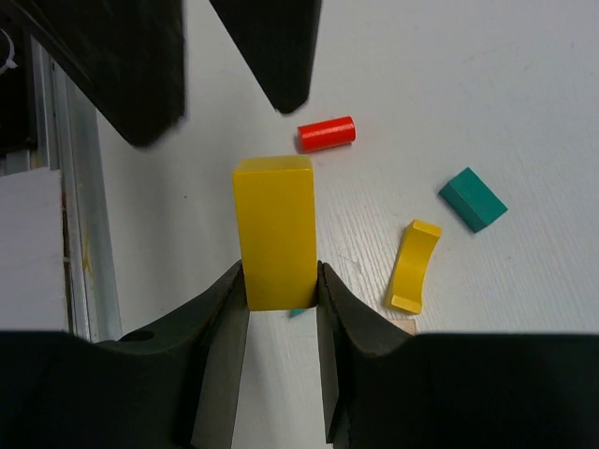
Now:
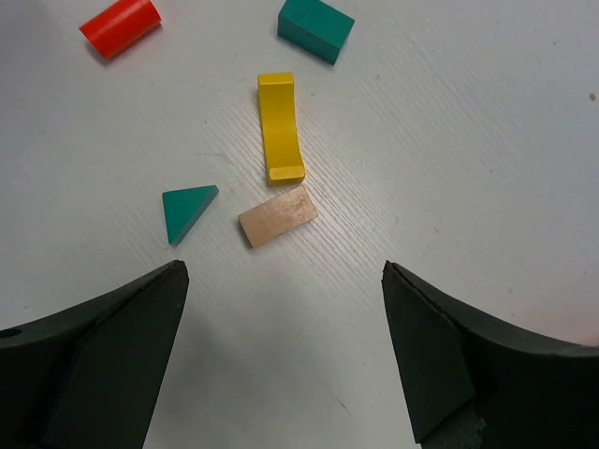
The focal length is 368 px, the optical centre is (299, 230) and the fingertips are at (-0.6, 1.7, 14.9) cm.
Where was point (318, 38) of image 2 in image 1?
[471, 211]
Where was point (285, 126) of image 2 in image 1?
[417, 266]
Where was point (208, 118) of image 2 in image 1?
[358, 231]
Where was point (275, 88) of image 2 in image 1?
[423, 234]
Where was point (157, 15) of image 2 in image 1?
[353, 137]
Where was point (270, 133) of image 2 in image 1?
[403, 265]
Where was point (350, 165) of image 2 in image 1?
[458, 320]
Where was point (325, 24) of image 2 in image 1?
[482, 203]
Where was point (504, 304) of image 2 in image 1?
out of view
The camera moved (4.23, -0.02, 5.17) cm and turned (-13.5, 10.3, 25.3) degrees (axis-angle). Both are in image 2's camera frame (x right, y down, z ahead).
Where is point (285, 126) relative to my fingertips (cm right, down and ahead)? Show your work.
In image 1: (417, 266)
Lens distortion: small
Without the rotation = (417, 266) rotated by (13.5, -10.3, -25.3) degrees = (336, 143)
Parallax in x = 336 − 285 = 51 px
Pixels from centre = 336 − 299 = 37 px
Depth = (focal length × move right − pixels from centre × move ahead) / parallax = (368 × 4.23 − 37 × 5.17) / 51 = (1556.64 − 191.29) / 51 = 1365.35 / 51 = 26.8 cm
Right of the camera = (x − centre x) × depth / focal length = (285 − 299) × 26.8 / 368 = -1.0 cm
Down from the camera = (y − centre y) × depth / focal length = (126 − 230) × 26.8 / 368 = -7.6 cm
Offset = (right, down, depth) − fingertips = (-1.0, -7.6, 26.8) − (-0.6, 1.7, 14.9) = (-0.4, -9.3, 11.9) cm
Would the fingertips close on that exact spot? no
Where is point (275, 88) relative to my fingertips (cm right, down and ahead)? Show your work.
In image 1: (423, 234)
Lens distortion: small
Without the rotation = (423, 234) rotated by (13.5, -10.3, -25.3) degrees = (329, 110)
Parallax in x = 329 − 275 = 54 px
Pixels from centre = 329 − 299 = 30 px
Depth = (focal length × move right − pixels from centre × move ahead) / parallax = (368 × 4.23 − 30 × 5.17) / 54 = (1556.64 − 155.1) / 54 = 1401.54 / 54 = 26.0 cm
Right of the camera = (x − centre x) × depth / focal length = (275 − 299) × 26.0 / 368 = -1.7 cm
Down from the camera = (y − centre y) × depth / focal length = (88 − 230) × 26.0 / 368 = -10.0 cm
Offset = (right, down, depth) − fingertips = (-1.7, -10.0, 26.0) − (-0.6, 1.7, 14.9) = (-1.1, -11.7, 11.1) cm
Would the fingertips close on that exact spot? no
